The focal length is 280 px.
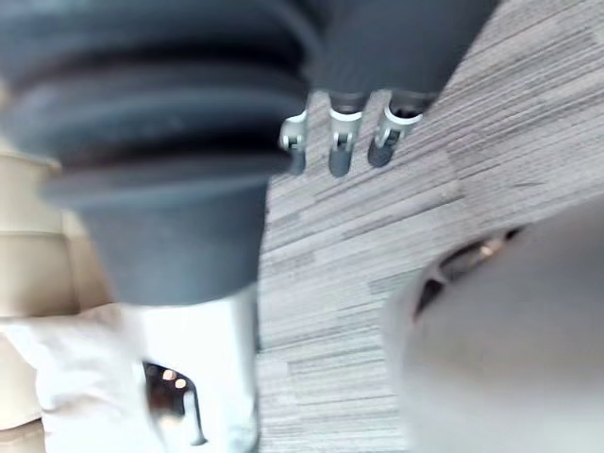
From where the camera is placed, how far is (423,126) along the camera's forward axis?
1.668ft

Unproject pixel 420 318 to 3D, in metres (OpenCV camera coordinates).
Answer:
(0.052, 0.033, 0.118)

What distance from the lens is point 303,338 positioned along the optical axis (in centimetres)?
61.3

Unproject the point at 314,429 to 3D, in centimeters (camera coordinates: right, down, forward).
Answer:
(4.1, 40.3, 59.7)

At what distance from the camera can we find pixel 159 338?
85mm

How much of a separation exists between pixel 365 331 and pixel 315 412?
213 millimetres

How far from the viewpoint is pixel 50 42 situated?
4.6 centimetres

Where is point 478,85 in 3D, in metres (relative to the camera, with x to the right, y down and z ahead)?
(0.309, -0.260, 0.475)

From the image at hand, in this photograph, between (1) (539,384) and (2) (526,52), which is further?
(2) (526,52)

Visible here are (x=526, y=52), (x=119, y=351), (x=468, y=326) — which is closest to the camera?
(x=468, y=326)

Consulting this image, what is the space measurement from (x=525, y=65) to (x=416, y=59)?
1.817 feet

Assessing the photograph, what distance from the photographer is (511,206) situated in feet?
1.476

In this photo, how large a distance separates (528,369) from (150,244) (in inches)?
3.72

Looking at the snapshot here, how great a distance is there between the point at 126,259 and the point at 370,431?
62.5cm

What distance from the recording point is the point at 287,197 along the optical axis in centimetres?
63.4

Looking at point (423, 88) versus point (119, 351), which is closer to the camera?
point (423, 88)

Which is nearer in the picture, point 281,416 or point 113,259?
point 113,259

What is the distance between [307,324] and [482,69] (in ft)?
1.867

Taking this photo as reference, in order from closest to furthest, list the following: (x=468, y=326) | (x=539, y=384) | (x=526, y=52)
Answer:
(x=539, y=384), (x=468, y=326), (x=526, y=52)

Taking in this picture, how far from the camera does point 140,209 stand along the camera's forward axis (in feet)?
0.212

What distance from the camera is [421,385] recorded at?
3.44 inches

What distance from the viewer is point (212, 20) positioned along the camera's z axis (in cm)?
4.6

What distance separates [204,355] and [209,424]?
3.5cm
